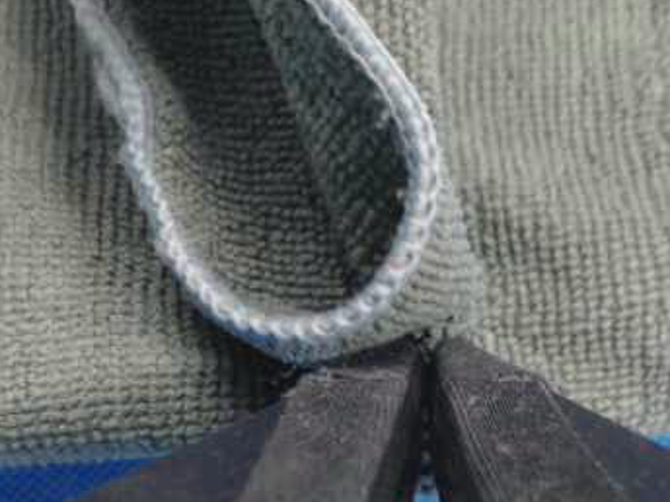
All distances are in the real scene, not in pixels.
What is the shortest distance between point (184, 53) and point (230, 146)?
0.015 metres

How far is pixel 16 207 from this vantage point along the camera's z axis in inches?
6.75

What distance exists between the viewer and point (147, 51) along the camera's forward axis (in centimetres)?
17.2

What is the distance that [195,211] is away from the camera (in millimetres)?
166

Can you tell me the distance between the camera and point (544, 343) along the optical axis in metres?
0.164

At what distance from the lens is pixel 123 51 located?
171mm

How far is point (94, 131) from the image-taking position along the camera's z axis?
0.174 meters

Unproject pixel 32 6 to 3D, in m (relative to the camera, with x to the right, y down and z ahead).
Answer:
(-0.043, -0.034, 0.180)

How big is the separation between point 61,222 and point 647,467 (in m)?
0.101

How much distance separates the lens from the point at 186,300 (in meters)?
0.165

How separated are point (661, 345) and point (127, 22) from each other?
0.084 metres

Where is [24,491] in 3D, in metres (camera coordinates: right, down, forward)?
(-0.044, 0.034, 0.177)

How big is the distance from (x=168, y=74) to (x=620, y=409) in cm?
7.6

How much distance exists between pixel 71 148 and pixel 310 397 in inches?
2.80

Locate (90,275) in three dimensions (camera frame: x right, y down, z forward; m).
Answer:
(-0.033, 0.003, 0.168)

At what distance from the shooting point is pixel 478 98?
174 millimetres

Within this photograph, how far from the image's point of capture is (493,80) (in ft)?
0.572

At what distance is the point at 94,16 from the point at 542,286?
0.071m
